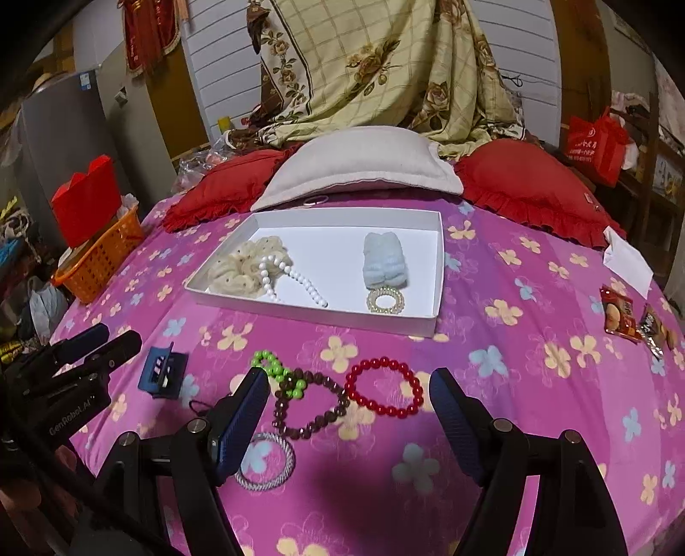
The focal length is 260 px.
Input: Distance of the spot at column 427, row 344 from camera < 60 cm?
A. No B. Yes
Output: B
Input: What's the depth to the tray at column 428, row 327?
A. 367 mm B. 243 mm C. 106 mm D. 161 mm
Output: B
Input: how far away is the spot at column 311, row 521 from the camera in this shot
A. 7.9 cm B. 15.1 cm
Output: B
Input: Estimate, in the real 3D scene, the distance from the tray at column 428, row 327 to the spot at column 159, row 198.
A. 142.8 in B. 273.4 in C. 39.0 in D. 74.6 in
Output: D
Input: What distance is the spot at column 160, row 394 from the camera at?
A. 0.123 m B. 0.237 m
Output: B
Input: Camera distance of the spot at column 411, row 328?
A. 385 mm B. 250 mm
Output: B
